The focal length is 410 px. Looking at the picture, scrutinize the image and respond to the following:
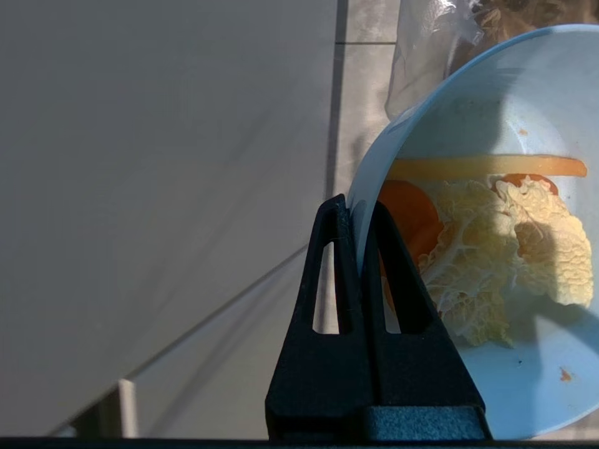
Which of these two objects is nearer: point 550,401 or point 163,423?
point 550,401

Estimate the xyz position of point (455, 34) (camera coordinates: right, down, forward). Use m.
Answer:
(0.097, -0.118, 0.247)

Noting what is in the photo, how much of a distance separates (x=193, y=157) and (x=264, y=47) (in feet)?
0.40

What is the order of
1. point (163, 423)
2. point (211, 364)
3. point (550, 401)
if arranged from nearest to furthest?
point (550, 401), point (163, 423), point (211, 364)

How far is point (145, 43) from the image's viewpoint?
22.4cm

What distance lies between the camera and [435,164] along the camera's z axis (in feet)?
0.49

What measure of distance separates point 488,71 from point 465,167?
0.04 meters

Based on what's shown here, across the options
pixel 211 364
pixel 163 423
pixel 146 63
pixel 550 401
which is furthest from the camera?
pixel 211 364

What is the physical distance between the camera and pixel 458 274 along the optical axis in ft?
0.46

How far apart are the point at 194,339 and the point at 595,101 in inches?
10.49

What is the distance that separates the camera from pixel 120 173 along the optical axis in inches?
8.83

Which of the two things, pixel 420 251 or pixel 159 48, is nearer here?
pixel 420 251

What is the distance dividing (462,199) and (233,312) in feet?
0.79

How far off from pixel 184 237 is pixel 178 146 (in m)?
0.06

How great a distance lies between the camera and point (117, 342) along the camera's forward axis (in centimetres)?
22.8

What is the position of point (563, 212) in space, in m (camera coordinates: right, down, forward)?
(0.097, -0.004, 0.144)

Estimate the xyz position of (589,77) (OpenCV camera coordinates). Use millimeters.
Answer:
(84, -43, 113)

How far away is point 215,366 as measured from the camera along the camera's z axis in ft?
1.07

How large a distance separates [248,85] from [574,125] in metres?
0.22

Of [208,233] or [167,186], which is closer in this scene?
[167,186]

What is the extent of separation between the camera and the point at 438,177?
0.486 ft

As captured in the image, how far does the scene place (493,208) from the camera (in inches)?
5.54

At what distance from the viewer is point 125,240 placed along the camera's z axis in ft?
0.75
